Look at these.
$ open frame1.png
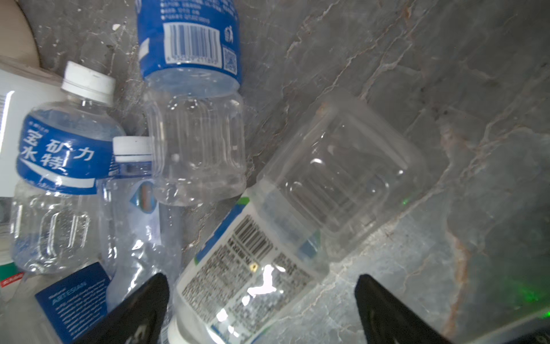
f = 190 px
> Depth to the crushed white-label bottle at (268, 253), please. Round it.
Around 0.10 m.
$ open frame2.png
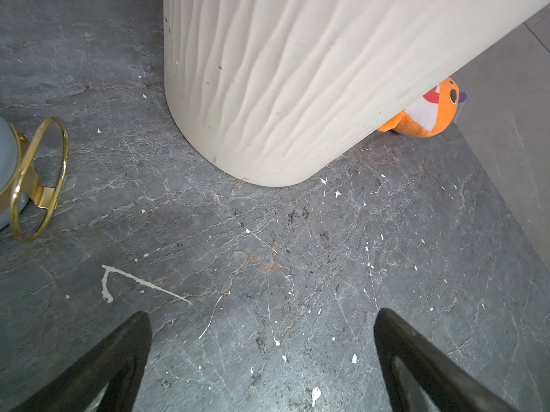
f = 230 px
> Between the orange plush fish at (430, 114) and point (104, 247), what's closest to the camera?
Point (104, 247) is closer.
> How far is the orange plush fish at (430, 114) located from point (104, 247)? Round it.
Around 0.44 m, point to point.
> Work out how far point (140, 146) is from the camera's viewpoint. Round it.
It's roughly 0.21 m from the lens.
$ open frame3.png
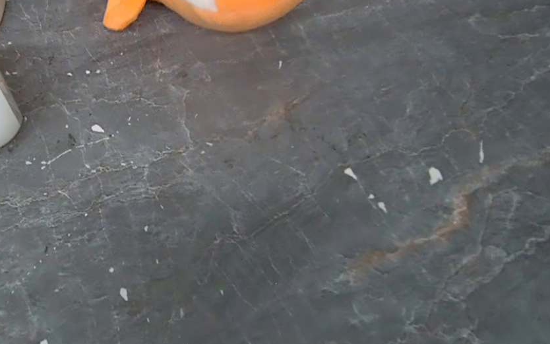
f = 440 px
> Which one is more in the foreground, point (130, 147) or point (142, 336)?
It's point (142, 336).
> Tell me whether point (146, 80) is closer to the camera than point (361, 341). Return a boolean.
False
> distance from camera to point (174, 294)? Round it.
0.24 m from the camera.
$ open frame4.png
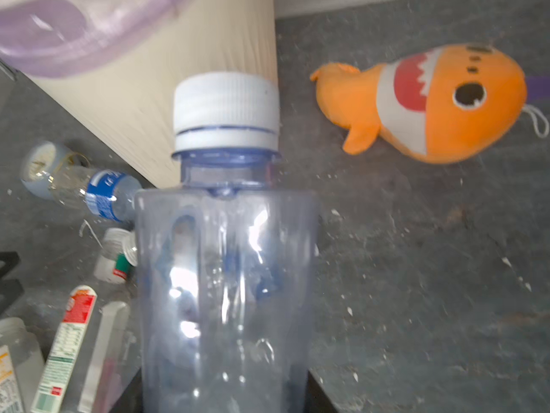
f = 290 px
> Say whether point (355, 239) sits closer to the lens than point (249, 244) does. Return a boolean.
False
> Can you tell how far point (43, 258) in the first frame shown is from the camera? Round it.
Point (43, 258) in the first frame shown sits about 0.16 m away.
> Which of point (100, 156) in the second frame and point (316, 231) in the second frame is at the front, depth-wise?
Point (100, 156) in the second frame is the nearer one.
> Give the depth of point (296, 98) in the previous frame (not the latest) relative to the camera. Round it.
0.32 m or so.
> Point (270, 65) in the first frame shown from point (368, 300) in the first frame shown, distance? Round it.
0.15 m
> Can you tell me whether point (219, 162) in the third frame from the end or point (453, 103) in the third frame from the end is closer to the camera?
Point (219, 162) in the third frame from the end, I think.
